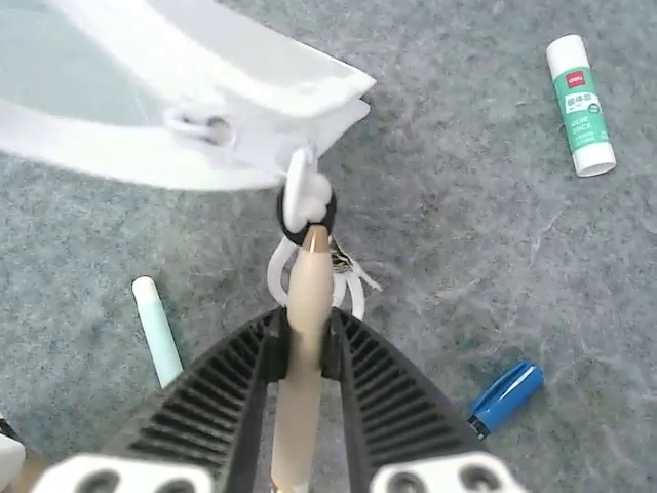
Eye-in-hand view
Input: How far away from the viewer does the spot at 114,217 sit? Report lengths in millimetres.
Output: The spot at 114,217 sits about 280 millimetres away.
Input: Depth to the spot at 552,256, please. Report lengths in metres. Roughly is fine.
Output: It's roughly 0.26 metres from the lens.
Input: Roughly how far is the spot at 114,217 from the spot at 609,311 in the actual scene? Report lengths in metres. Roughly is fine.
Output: Around 0.29 metres, point to point.
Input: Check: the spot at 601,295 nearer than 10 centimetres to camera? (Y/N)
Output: N
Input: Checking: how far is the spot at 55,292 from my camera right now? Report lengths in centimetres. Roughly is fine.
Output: Estimated at 27 centimetres.
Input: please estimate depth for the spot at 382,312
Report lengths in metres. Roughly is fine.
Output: Maybe 0.25 metres.
